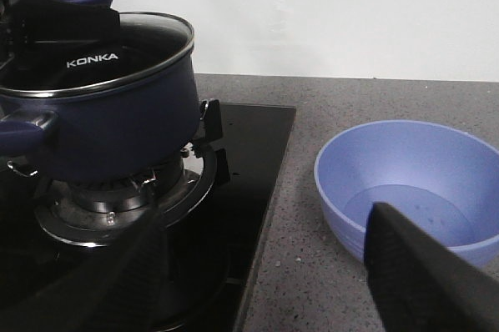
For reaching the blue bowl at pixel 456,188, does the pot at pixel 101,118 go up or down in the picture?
Down
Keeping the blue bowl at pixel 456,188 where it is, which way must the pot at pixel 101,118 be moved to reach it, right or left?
Right
